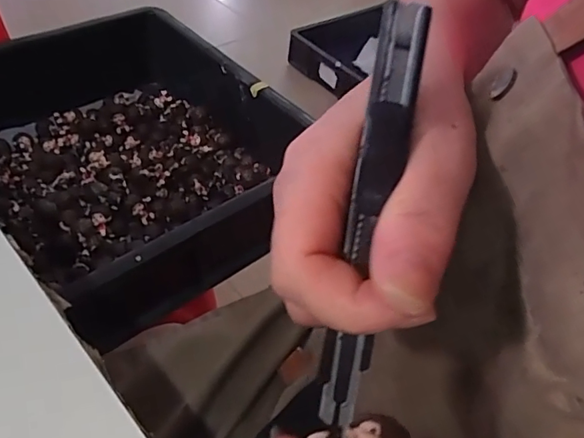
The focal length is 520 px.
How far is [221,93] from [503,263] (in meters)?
0.781

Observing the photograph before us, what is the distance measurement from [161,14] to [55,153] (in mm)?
248

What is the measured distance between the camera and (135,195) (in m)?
0.609

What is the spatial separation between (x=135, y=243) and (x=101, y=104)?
11.41 inches

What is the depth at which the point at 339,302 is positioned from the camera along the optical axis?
0.150m

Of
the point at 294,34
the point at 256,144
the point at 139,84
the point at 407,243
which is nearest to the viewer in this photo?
the point at 407,243

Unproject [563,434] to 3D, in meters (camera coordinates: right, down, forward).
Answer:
(0.087, 0.069, 0.169)

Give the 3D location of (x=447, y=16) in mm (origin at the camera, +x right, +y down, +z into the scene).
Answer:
(89, -117, 297)

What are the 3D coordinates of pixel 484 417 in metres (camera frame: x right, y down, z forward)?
(0.074, 0.076, 0.202)

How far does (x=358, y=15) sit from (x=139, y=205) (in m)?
1.374

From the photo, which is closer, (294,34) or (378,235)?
(378,235)

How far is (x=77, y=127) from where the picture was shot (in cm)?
70.1

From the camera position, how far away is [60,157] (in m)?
0.664

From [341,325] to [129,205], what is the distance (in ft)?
1.606

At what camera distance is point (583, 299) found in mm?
146

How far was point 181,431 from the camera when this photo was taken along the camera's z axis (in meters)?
0.353

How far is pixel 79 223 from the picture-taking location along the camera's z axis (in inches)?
21.86

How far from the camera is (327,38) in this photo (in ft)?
5.362

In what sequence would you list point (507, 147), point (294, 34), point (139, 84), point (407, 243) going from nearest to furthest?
point (407, 243) → point (507, 147) → point (139, 84) → point (294, 34)

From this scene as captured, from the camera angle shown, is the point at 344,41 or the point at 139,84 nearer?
the point at 139,84

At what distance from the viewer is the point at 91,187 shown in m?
0.577

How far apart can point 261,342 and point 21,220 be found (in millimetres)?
348
